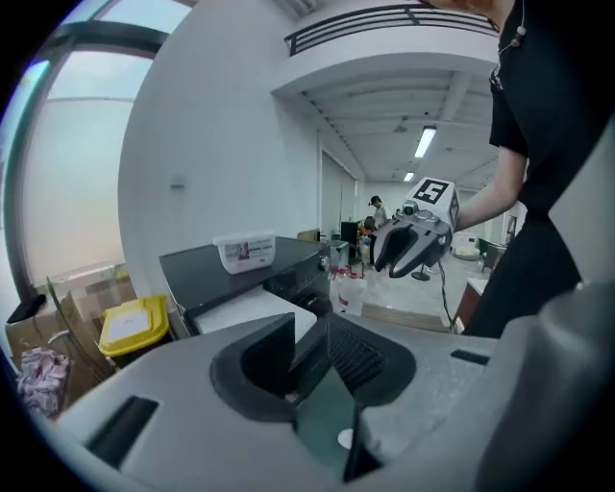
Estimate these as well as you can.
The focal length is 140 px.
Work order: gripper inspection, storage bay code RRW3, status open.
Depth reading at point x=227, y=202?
Point x=227, y=202 appears at a camera distance of 100.8cm.

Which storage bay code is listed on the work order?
RRW3

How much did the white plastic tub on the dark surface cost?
The photo can't tell me its price.

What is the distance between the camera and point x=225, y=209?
Seen from the camera, point x=225, y=209 lies at a depth of 100.8cm.

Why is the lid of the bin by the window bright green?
It's actually yellow, not green.

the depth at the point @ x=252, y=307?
Measured from the camera, the point @ x=252, y=307 is 28.4cm away.

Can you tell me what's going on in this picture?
A fisheye view from a gripper shows a bright white-walled room where a person in dark clothes holds another gripper with a black-and-white marker on it, near a dark surface with a white plastic tub, while someone else is in the background.

